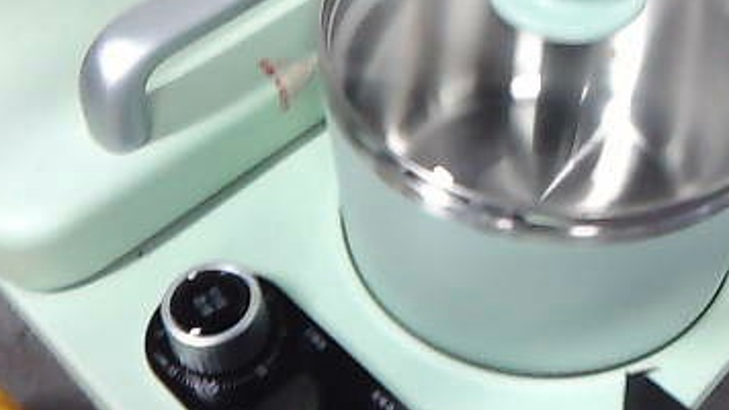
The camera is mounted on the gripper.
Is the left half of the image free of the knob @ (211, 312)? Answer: no
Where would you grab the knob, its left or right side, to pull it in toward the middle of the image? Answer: right
